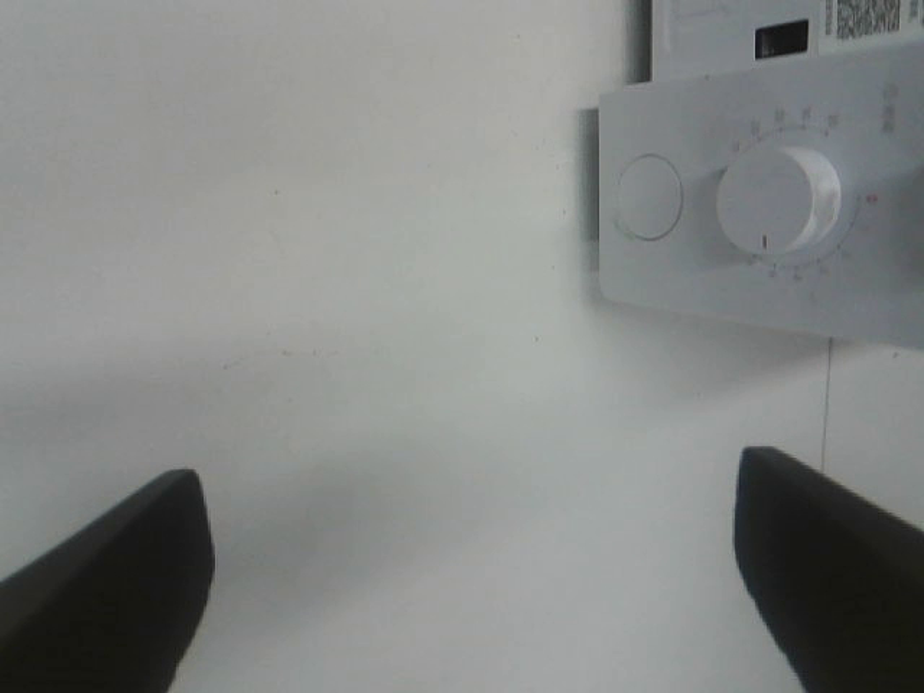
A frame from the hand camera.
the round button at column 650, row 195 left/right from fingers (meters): right by 0.083
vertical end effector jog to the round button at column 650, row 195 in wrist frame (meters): up by 0.013
